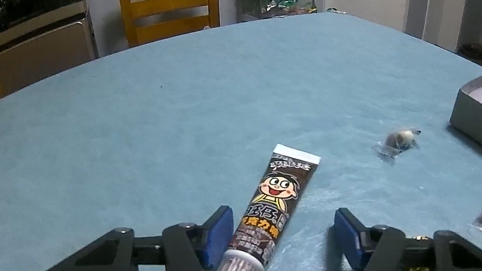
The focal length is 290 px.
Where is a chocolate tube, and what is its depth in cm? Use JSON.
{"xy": [248, 254], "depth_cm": 12.5}
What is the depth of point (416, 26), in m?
2.263
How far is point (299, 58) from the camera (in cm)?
37.6
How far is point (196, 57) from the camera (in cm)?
38.0
